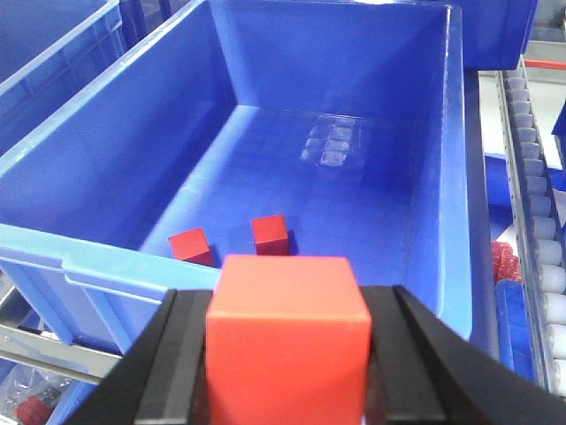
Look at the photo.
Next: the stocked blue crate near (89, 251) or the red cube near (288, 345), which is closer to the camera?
Looking at the stocked blue crate near (89, 251) and the red cube near (288, 345), what sits nearer the lens is the red cube.

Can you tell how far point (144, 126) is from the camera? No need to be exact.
Point (144, 126) lies at roughly 0.51m from the camera.

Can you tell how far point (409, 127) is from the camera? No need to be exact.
Along the camera's viewing axis, point (409, 127) is 0.65m out.

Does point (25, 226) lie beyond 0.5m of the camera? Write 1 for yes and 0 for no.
0

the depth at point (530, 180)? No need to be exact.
Point (530, 180) appears at a camera distance of 0.58m.

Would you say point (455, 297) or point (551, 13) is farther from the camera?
Between point (455, 297) and point (551, 13), the more distant from the lens is point (551, 13).

